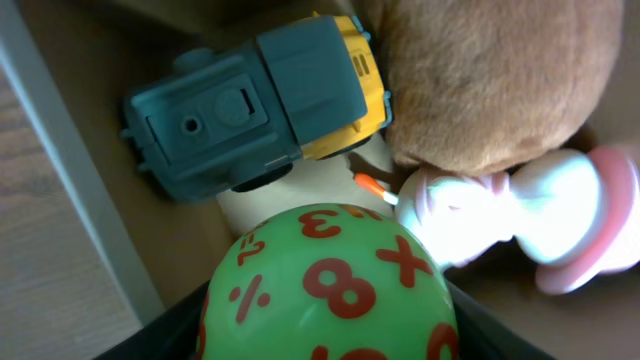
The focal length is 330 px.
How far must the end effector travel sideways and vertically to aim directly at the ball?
0.2 cm to the right and 2.6 cm up should do it.
